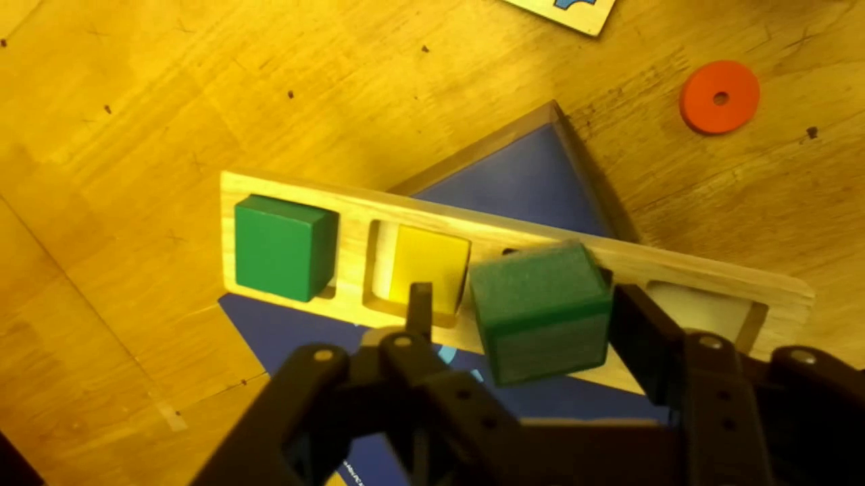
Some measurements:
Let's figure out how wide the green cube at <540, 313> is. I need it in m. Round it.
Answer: Around 0.04 meters, I'd say.
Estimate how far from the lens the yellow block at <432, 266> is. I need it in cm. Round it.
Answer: The yellow block at <432, 266> sits about 19 centimeters away.
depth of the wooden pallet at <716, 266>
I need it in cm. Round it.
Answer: Estimated at 17 centimeters.
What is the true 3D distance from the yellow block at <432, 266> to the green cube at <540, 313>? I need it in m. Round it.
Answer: I'd say 0.05 meters.
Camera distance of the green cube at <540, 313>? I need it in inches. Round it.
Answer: Looks like 6 inches.
